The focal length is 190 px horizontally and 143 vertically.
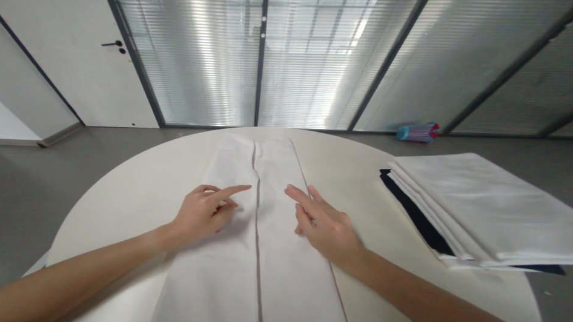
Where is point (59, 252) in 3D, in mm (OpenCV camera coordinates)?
(-358, 191, 223)

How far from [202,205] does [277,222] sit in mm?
148

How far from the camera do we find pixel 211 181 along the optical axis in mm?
401

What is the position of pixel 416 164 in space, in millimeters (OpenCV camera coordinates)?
(227, 11, 405)

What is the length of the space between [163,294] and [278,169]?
0.367 meters

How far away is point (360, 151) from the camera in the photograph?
25.68 inches

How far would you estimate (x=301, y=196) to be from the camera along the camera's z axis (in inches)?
10.15

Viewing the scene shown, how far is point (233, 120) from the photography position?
604.7 centimetres

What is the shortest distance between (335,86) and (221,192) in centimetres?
780.3

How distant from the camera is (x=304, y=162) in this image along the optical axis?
53.9cm

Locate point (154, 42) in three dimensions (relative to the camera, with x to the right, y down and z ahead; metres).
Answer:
(-2.162, -2.592, 2.998)

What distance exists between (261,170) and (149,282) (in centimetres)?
33.5

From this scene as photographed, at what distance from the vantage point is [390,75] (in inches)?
90.29

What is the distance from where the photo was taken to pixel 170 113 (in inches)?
122.60

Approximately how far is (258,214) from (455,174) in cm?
33.1

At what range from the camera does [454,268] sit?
1.079ft

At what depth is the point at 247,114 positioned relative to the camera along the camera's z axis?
5.604 metres
